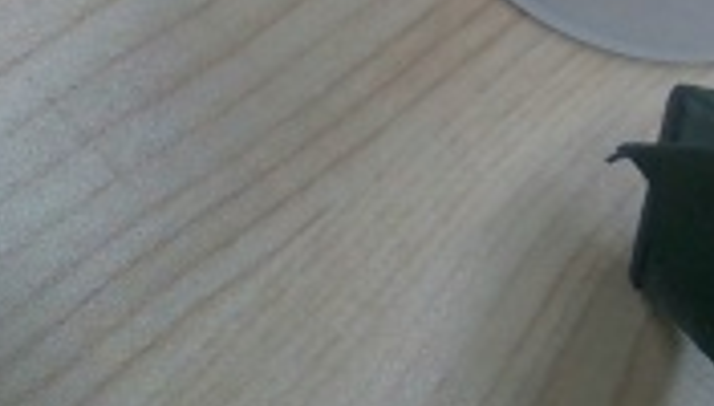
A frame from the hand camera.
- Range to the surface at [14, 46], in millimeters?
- 102mm
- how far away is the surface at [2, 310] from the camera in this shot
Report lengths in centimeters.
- 9.2cm
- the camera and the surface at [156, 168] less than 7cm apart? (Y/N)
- N
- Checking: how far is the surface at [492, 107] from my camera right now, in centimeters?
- 11.1cm
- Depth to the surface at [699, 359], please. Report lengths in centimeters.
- 10.5cm
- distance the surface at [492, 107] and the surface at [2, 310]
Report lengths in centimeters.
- 6.2cm
